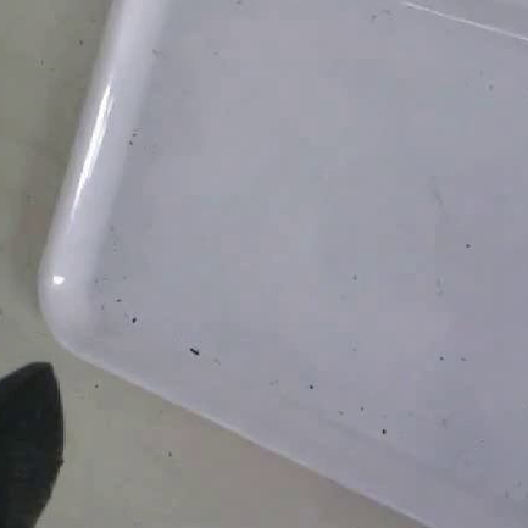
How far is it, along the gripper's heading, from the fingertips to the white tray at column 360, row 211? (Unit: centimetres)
12.2 cm.
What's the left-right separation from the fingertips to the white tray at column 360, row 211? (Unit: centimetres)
1.9 cm to the right.
